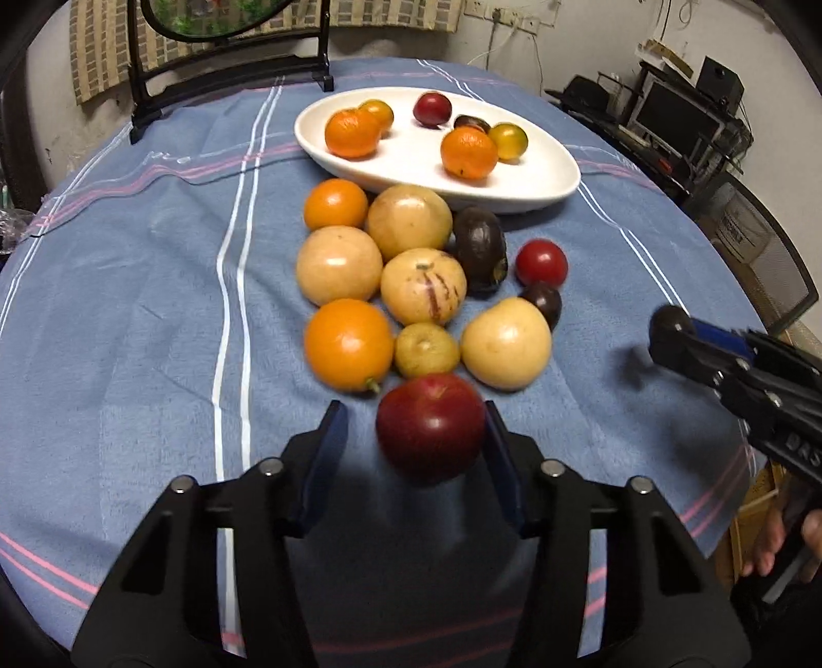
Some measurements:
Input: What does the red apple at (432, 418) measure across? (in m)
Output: 0.036 m
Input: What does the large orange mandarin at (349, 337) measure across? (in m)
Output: 0.034 m
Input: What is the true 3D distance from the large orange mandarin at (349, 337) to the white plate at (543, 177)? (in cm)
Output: 24.5 cm
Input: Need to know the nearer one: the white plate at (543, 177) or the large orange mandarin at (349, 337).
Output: the large orange mandarin
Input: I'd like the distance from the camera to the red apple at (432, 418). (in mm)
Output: 92 mm
